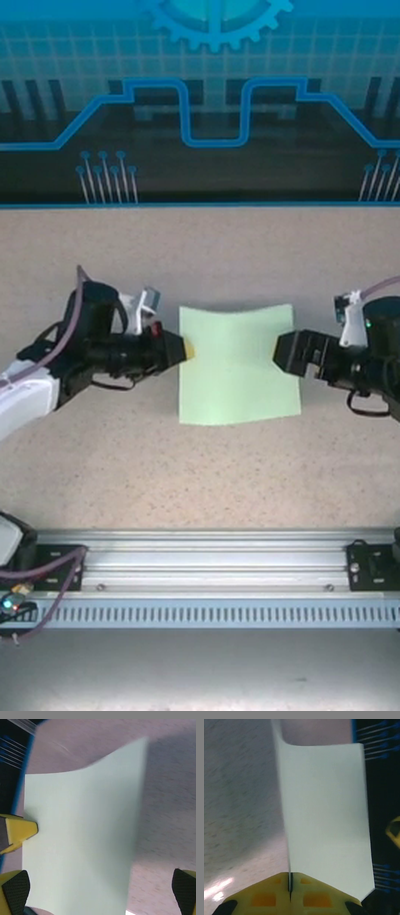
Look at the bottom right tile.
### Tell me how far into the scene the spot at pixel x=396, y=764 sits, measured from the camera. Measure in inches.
24.9 in, roughly.

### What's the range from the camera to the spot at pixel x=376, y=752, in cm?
65.5 cm.

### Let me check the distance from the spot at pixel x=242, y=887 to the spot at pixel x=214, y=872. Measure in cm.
It's about 5.1 cm.

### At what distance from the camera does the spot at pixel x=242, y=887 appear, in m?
About 0.226 m.

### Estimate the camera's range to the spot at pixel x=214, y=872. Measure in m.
The spot at pixel x=214, y=872 sits about 0.192 m away.

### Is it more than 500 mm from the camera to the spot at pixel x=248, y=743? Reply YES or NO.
NO

